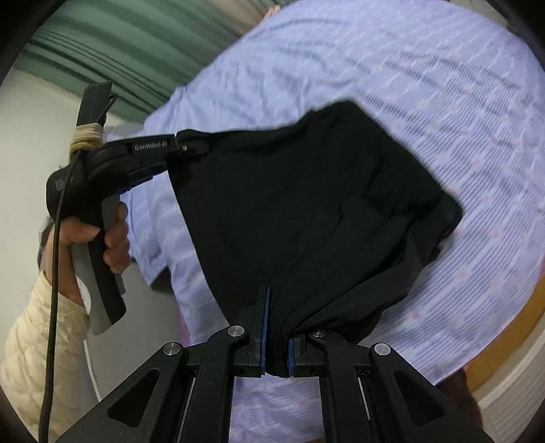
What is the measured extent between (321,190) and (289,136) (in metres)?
0.09

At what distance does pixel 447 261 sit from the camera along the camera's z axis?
21.4 cm

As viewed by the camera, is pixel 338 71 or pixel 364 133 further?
pixel 338 71

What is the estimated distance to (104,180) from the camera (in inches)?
4.26

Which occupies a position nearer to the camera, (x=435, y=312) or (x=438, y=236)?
(x=438, y=236)

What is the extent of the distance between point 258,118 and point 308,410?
62.2 cm

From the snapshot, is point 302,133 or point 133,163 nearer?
point 133,163

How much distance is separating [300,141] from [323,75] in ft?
1.07

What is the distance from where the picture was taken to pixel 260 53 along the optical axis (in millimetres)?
607

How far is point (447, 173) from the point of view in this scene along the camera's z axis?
0.786 feet

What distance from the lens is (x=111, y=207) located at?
0.436 ft

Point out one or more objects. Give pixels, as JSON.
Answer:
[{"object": "black pants", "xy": [307, 211]}]

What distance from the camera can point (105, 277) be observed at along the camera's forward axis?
0.13m

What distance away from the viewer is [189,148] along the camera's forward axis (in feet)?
0.62

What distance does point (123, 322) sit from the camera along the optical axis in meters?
0.39

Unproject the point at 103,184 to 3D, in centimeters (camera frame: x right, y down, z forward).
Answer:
(-12.1, -3.5, 10.9)

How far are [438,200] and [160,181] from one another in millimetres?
524

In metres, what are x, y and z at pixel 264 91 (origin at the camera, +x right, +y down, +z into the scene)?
(-0.030, -0.403, 0.495)
